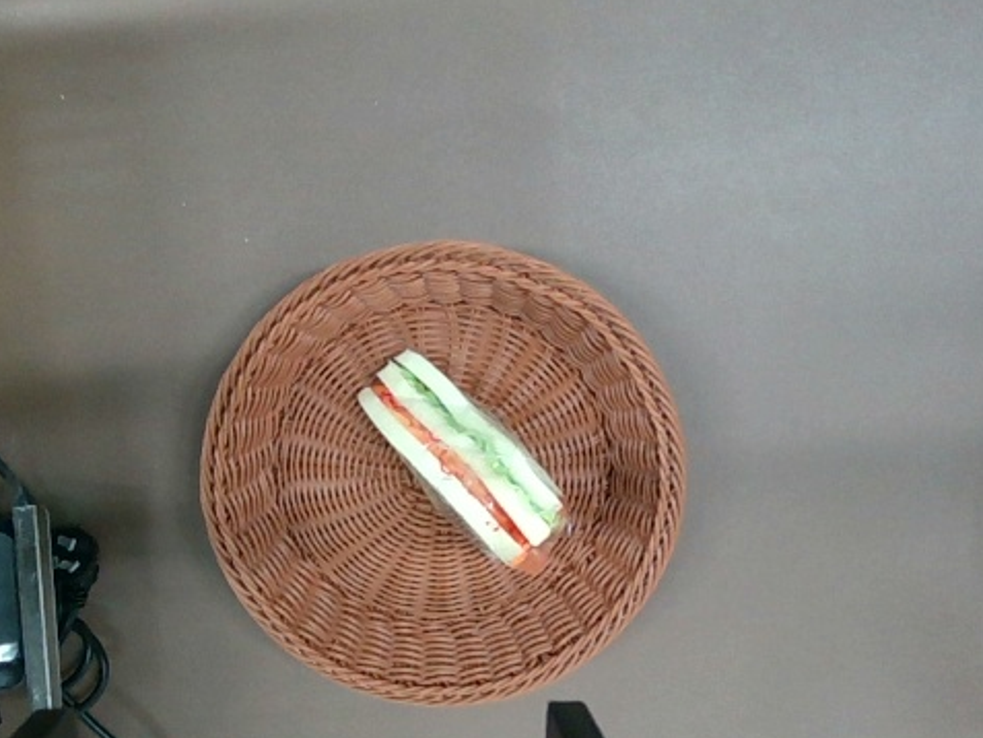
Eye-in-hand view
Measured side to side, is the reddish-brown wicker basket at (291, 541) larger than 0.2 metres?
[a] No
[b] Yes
b
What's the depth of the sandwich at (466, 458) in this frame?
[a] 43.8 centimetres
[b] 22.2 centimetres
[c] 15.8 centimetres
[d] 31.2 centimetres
a
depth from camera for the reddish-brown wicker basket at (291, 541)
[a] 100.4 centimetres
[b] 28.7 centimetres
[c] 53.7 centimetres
c
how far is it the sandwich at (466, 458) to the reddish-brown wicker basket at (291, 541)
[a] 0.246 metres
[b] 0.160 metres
b
